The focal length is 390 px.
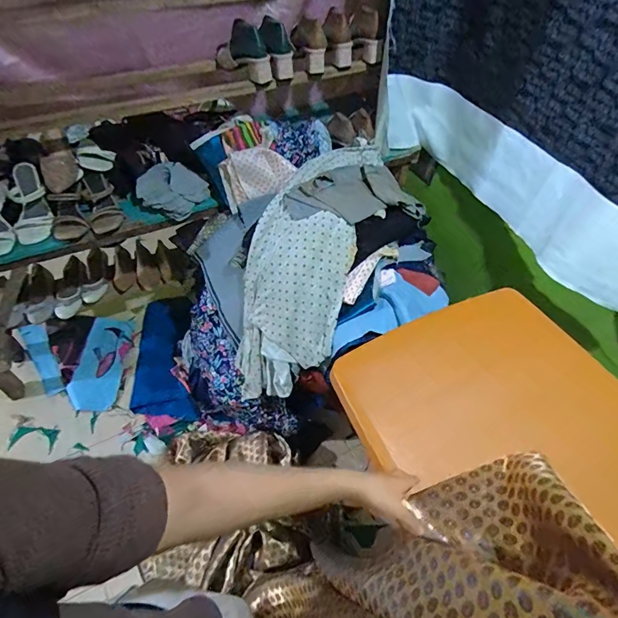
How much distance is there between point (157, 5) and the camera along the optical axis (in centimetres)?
105.0

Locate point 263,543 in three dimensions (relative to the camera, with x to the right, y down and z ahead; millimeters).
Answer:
(-111, 575, 947)

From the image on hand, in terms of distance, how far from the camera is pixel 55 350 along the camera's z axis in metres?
1.448

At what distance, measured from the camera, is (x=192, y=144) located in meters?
0.998

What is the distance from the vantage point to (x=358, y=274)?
3.115ft

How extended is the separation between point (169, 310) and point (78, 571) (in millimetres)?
1387

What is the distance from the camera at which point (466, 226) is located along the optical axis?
1.365 m

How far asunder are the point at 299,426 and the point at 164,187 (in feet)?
2.733

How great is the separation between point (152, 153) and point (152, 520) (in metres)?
1.094

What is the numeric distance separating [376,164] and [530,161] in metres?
0.404

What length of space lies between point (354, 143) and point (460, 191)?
43.2cm

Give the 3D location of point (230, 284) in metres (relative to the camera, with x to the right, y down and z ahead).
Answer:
(-0.221, -0.069, 1.088)

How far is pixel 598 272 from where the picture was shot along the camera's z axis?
0.896 metres

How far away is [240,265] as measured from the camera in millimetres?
1056

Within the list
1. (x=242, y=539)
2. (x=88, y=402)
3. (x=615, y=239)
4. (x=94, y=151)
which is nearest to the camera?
(x=615, y=239)

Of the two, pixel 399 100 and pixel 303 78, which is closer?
pixel 303 78

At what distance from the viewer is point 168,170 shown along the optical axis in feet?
3.560

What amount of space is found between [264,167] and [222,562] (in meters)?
1.018

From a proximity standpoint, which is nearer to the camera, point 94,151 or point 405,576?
point 405,576

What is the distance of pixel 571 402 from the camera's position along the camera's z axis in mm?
778

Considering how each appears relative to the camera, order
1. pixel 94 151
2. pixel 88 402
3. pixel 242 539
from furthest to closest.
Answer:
pixel 88 402, pixel 94 151, pixel 242 539

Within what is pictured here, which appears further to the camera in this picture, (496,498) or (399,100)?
(399,100)

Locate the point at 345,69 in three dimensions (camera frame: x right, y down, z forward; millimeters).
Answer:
(103, -674, 1086)
